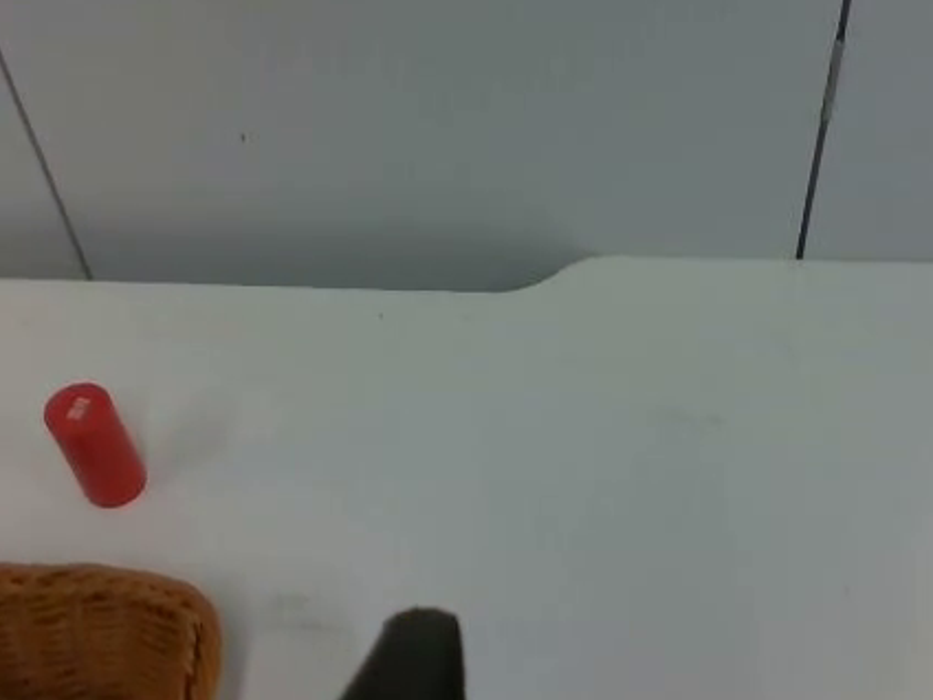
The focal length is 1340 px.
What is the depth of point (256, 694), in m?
0.554
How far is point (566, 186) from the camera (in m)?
0.685
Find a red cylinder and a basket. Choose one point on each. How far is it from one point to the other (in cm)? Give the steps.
Red cylinder: pixel (80, 419), depth: about 57.4 cm
Basket: pixel (12, 698), depth: about 55.0 cm
Offset in the image plane: about 11.4 cm
Depth offset = 57.4 - 55.0 = 2.4 cm
Distance = sqrt(offset in the image plane^2 + depth offset^2) = sqrt(11.4^2 + 2.4^2) = 11.6 cm
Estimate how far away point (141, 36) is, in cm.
62.6
